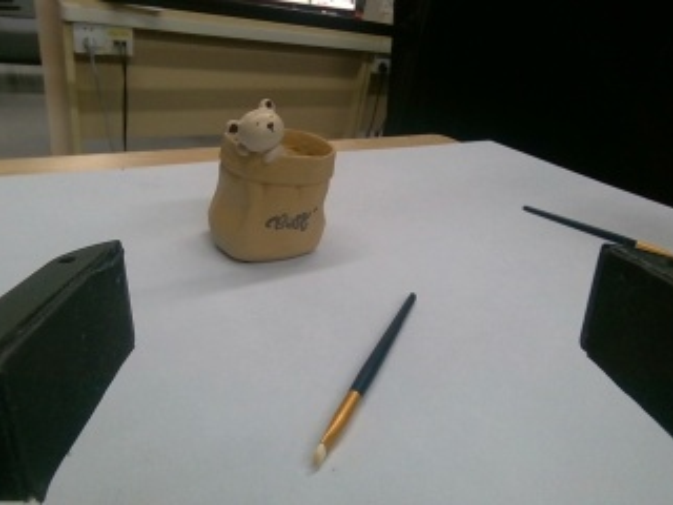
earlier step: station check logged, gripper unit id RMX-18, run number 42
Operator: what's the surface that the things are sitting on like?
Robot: it's a flat tabletop with a plain white covering.
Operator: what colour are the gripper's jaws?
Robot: the gripper's jaws are black.
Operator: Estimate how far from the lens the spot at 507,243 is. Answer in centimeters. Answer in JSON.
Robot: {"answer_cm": 42.2}
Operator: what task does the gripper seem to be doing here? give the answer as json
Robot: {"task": "picking up the paintbrushes, probably to put them in the holder"}
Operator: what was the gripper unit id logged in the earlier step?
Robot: the gripper unit id was RMX-18.
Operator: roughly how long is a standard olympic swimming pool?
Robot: 50 metres
